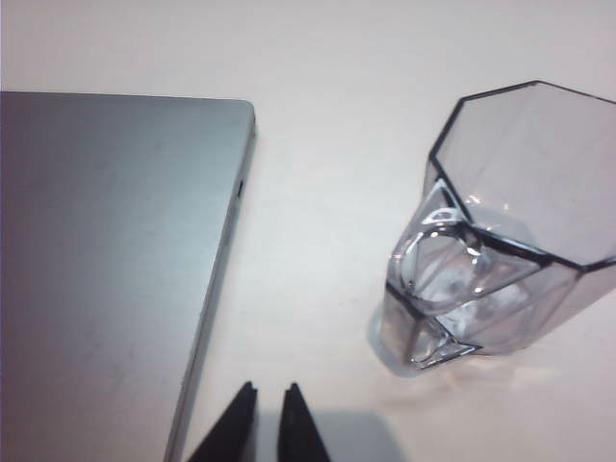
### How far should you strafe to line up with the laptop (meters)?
Left 0.10 m

